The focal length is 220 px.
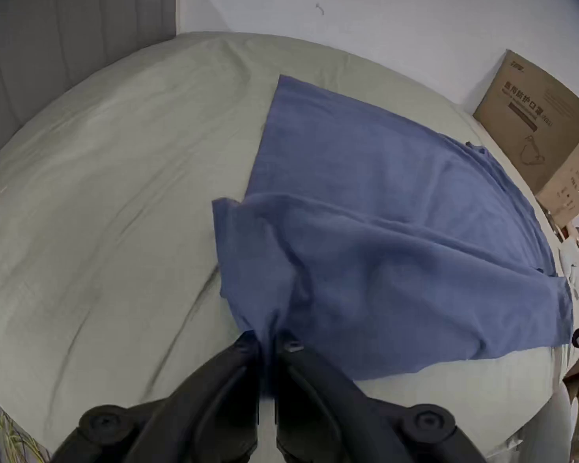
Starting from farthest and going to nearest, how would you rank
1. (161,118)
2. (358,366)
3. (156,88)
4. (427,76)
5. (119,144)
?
1. (427,76)
2. (156,88)
3. (161,118)
4. (119,144)
5. (358,366)

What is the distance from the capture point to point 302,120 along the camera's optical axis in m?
0.255

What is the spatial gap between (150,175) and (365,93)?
0.426 metres

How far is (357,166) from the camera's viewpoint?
0.233 metres

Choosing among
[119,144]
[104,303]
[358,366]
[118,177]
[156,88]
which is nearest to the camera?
[104,303]

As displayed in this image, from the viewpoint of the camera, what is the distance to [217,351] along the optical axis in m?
0.108

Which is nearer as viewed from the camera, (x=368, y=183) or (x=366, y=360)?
(x=366, y=360)

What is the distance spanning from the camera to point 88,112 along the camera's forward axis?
206 millimetres

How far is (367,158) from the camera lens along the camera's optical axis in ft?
0.809

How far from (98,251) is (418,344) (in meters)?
0.244

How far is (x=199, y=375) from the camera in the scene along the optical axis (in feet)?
0.207

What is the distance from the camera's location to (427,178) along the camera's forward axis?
0.257m

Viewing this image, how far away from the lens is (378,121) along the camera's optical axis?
303 mm

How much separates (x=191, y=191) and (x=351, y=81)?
45.5cm

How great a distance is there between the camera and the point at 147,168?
16.7cm

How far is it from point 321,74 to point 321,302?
18.22 inches

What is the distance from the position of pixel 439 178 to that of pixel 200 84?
1.214 ft

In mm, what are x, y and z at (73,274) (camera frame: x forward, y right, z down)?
(104, -148, 29)

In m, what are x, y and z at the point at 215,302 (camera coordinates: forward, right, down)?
(0.123, -0.043, 0.042)

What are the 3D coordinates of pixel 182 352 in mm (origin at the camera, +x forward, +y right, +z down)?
(102, -58, 67)

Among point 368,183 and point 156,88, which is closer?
point 368,183

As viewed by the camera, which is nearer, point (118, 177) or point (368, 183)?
point (118, 177)

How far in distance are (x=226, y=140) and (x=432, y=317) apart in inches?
9.58
